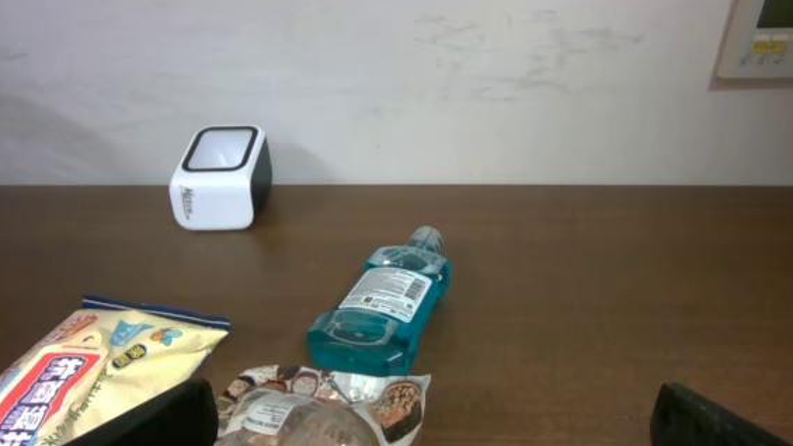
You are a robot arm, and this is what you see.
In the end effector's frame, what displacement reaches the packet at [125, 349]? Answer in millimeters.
204 millimetres to the left, then 121 millimetres down, then 167 millimetres forward
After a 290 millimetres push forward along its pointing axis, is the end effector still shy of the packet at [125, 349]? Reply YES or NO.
NO
